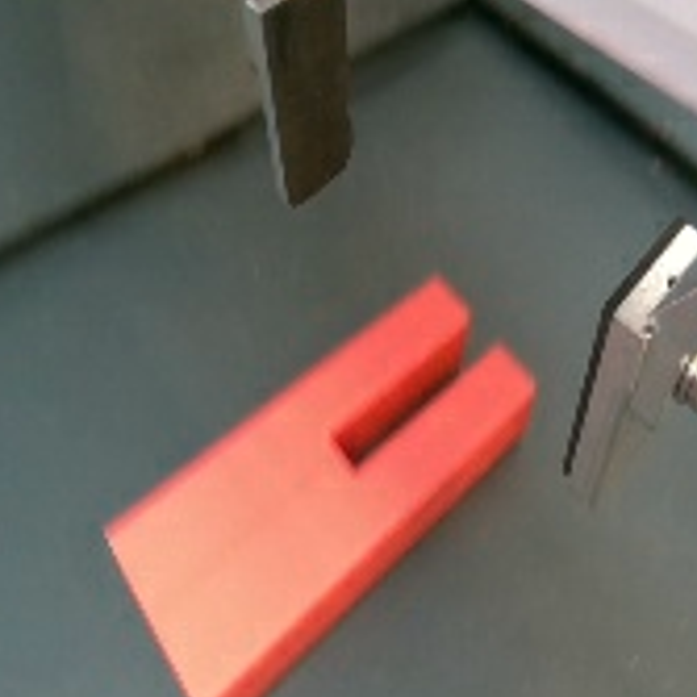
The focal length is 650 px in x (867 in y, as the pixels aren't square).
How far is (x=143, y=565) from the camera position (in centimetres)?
14.1

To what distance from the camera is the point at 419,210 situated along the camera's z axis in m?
0.226

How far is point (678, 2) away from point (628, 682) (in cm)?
11.9

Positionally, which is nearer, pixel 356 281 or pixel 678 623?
pixel 678 623

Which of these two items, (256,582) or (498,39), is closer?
(256,582)

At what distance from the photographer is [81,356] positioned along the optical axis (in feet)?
0.625

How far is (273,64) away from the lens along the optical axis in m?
0.136

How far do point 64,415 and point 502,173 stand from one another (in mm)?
157

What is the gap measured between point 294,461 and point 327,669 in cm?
3.7

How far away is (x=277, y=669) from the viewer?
0.139 meters

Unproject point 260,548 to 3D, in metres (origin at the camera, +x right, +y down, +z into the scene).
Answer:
(-0.019, 0.033, 0.144)

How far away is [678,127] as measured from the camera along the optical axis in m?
0.233

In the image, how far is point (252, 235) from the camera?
8.57 inches

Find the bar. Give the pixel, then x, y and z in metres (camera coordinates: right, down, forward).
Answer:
(323, 494), at (-0.006, 0.026, 0.151)

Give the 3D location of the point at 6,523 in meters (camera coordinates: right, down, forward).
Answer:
(-0.083, 0.032, 0.164)

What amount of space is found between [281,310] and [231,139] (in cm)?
6.7

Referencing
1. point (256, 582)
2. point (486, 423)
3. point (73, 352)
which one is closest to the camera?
point (256, 582)

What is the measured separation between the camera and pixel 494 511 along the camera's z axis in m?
0.166
